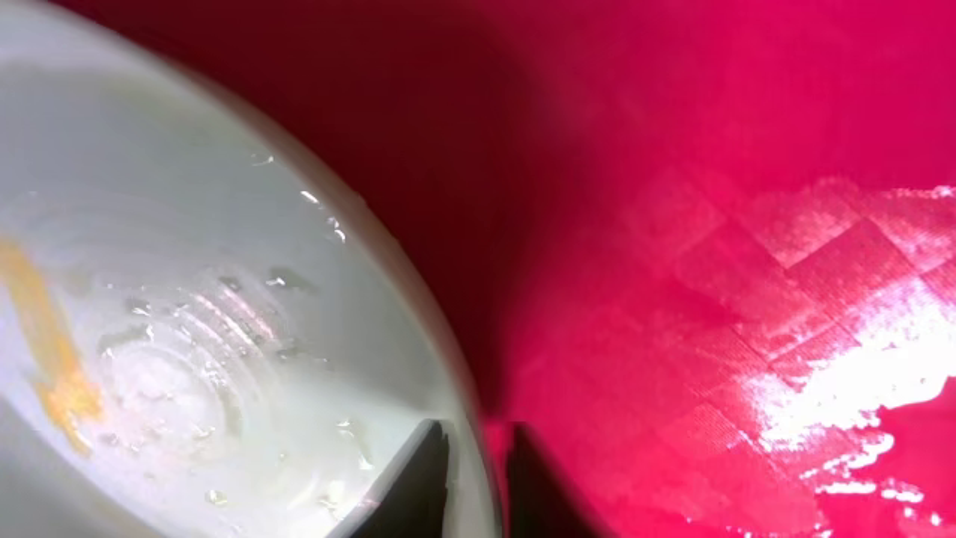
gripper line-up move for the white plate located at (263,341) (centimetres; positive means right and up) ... (-4.5, +1.3)
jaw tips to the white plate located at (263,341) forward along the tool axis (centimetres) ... 1.6
